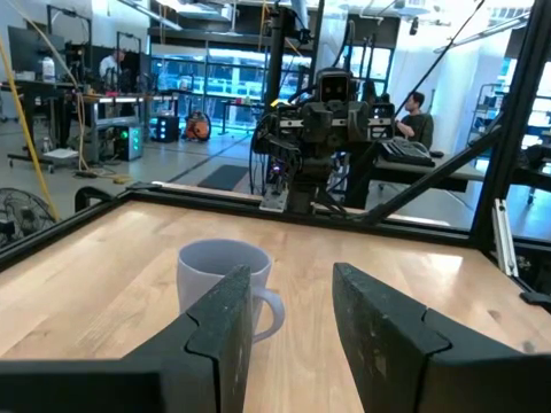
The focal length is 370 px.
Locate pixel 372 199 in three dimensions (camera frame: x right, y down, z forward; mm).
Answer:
(344, -26, 1348)

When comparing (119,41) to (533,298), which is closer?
(533,298)

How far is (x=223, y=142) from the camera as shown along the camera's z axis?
5.57 meters

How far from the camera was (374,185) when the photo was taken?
1386mm

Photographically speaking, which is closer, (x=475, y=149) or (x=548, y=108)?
(x=475, y=149)

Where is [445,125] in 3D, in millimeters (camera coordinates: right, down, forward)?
(2140, -1017, 4795)

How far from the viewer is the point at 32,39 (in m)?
4.06

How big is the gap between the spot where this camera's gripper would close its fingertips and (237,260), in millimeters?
284

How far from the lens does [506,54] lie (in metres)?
4.60

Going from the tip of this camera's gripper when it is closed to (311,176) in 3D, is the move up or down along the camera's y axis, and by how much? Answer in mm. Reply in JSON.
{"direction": "up", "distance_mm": 82}

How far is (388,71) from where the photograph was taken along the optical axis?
4725 mm

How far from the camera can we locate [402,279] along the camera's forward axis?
0.58m

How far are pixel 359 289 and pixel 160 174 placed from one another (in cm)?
458.7

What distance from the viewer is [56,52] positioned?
413.4 cm

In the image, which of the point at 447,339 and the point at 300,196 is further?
the point at 300,196

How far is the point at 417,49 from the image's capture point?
465.7cm

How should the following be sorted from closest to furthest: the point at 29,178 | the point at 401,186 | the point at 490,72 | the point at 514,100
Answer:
1. the point at 514,100
2. the point at 401,186
3. the point at 29,178
4. the point at 490,72

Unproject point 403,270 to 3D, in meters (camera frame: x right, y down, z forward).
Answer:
(0.206, 0.104, 0.612)

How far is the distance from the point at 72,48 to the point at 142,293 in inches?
197.46

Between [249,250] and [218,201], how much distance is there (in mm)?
443

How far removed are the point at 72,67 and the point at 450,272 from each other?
4993mm

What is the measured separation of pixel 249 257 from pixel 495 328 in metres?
0.33

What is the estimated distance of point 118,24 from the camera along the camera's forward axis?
198.93 inches

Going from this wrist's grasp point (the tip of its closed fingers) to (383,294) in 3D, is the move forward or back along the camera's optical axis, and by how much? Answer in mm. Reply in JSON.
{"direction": "back", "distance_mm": 25}

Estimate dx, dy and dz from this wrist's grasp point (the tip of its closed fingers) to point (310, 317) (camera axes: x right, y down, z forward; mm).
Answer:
(37, 111, 333)

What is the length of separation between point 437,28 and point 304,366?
5.22 meters

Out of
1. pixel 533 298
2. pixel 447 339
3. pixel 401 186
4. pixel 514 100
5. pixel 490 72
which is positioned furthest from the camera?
pixel 490 72
